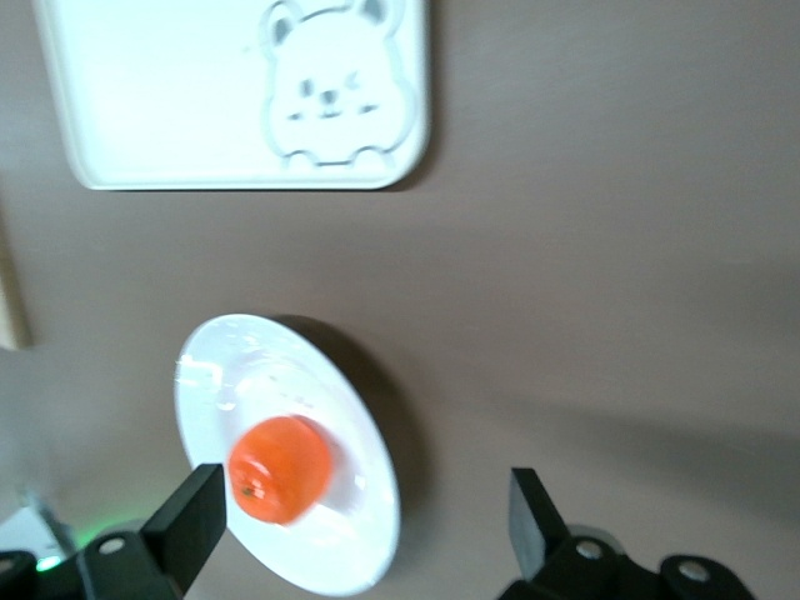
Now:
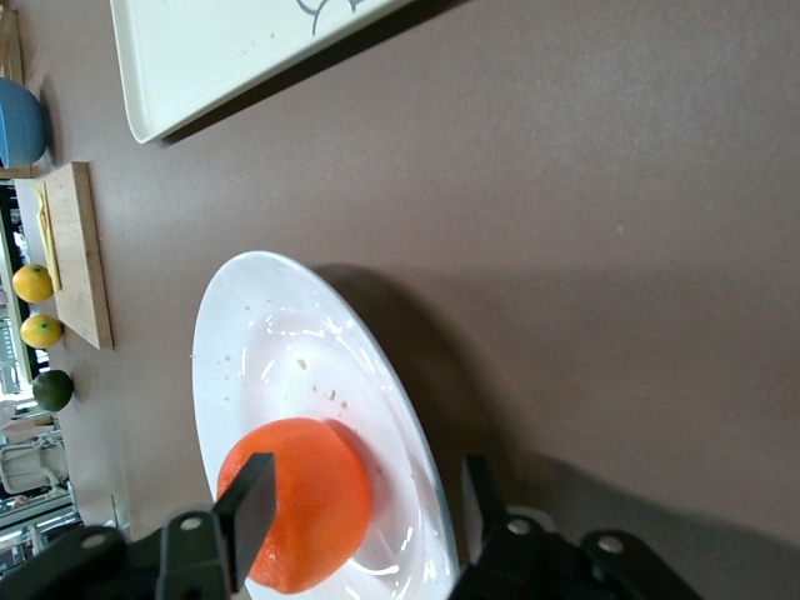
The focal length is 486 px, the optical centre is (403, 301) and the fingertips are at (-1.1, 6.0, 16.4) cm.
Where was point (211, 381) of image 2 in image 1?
[193, 392]
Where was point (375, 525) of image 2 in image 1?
[335, 477]
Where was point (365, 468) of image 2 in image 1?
[325, 444]
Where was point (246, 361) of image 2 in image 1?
[223, 377]
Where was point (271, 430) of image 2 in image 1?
[265, 427]
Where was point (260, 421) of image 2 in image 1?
[241, 419]
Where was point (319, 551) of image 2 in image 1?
[304, 497]
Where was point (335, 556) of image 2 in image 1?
[313, 498]
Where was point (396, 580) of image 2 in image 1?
[354, 508]
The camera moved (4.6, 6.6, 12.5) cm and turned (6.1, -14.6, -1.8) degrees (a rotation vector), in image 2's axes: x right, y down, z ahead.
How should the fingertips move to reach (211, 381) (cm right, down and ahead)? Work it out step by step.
Match in image 1: (193, 392)
Lens distortion: small
With the camera's turn undone = (193, 392) rotated by (-6.1, 14.6, 1.8) degrees = (322, 434)
Shift in x = 322 - 211 = 111 px
Pixels from centre = 322 - 403 = -81 px
Depth = (focal length * move right - pixels from centre * move ahead) / shift = (486 * 4.6 - (-81) * 12.5) / 111 = (2235.6 - (-1012.5)) / 111 = 3248.1 / 111 = 29.3 cm
Right of the camera = (x - centre x) * depth / focal length = (211 - 403) * 29.3 / 486 = -11.6 cm
Down from the camera = (y - centre y) * depth / focal length = (381 - 301) * 29.3 / 486 = 4.8 cm
Offset = (right, down, depth) - fingertips = (-11.6, 4.8, 29.3) - (-1.1, 6.0, 16.4) = (-10.5, -1.2, 12.9) cm
Between the fingers? no
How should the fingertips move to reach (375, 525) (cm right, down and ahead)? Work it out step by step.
Match in image 1: (335, 477)
Lens distortion: small
With the camera's turn undone = (335, 477) rotated by (-6.1, 14.6, 1.8) degrees = (453, 537)
Shift in x = 453 - 375 = 78 px
Pixels from centre = 453 - 403 = 50 px
Depth = (focal length * move right - pixels from centre * move ahead) / shift = (486 * 4.6 - 50 * 12.5) / 78 = (2235.6 - 625) / 78 = 1610.6 / 78 = 20.6 cm
Right of the camera = (x - centre x) * depth / focal length = (375 - 403) * 20.6 / 486 = -1.2 cm
Down from the camera = (y - centre y) * depth / focal length = (525 - 301) * 20.6 / 486 = 9.5 cm
Offset = (right, down, depth) - fingertips = (-1.2, 9.5, 20.6) - (-1.1, 6.0, 16.4) = (-0.1, 3.5, 4.2) cm
Between the fingers? no
